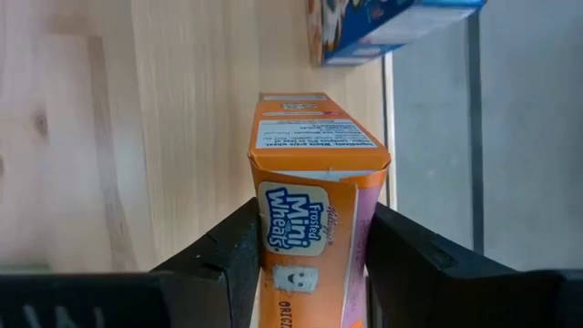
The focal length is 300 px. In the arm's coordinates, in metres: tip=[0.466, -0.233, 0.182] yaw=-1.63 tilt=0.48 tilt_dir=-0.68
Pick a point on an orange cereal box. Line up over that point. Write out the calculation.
Orange cereal box: pixel (313, 173)
Going straight down, the gripper lands at: (318, 211)
Offset right in the picture: about -0.012 m
Offset up in the picture: about 0.014 m
Picture right, in the arm's axes = (cos(yaw), sin(yaw)) = (cos(-1.63), sin(-1.63)) = (-0.059, -0.998)
Picture up, in the arm's axes = (-sin(yaw), cos(yaw)) = (0.998, -0.059)
Move = offset right * picture right + offset up * picture up = -0.012 * (-0.059, -0.998) + 0.014 * (0.998, -0.059) = (0.015, 0.011) m
Goal = tip + move = (0.466, -0.233) + (0.015, 0.011) = (0.481, -0.222) m
Length of the move = sqrt(0.015^2 + 0.011^2) = 0.019 m
Lined up before the move (within 0.02 m)? 0.019 < 0.02, so yes
